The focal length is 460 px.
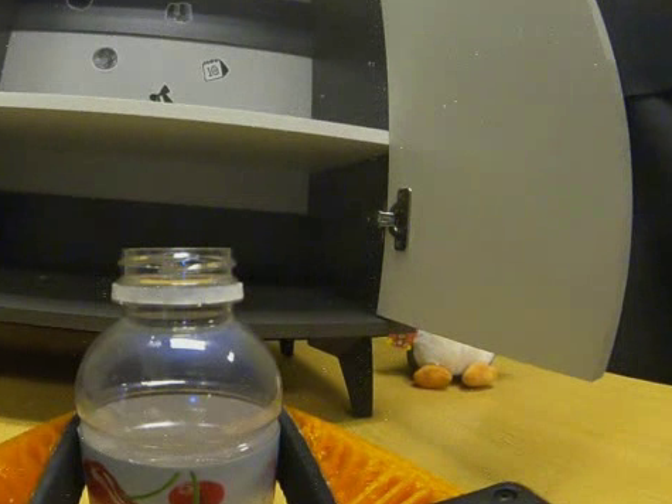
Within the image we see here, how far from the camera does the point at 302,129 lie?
1.206 ft

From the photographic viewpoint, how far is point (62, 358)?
1.564ft

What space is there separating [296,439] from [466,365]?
48.5 cm

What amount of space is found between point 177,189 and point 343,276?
0.821 feet

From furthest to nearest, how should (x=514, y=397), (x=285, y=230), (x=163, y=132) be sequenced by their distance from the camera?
1. (x=285, y=230)
2. (x=514, y=397)
3. (x=163, y=132)

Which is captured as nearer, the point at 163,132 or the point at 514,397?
the point at 163,132

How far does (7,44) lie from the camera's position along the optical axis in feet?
1.391

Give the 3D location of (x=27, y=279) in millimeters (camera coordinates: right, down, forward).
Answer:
(-320, 40, 396)

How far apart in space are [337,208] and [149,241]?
247mm

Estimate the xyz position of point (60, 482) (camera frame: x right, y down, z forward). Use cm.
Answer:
(-6.4, 7.1, 8.7)

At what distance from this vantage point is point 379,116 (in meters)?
0.451

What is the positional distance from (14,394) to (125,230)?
27.7cm

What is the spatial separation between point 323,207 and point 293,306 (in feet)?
0.588

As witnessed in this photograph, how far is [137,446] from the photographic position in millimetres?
90

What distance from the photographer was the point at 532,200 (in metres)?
0.272

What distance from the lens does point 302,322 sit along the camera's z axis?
38.8 cm

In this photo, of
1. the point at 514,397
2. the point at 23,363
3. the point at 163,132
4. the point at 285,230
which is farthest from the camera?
the point at 285,230

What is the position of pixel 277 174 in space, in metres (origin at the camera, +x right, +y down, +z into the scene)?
(-0.078, -0.121, 0.616)

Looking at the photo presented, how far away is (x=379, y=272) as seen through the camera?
43.7cm

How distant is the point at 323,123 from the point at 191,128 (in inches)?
4.50

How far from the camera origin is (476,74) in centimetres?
31.0

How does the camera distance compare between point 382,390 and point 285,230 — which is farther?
point 285,230
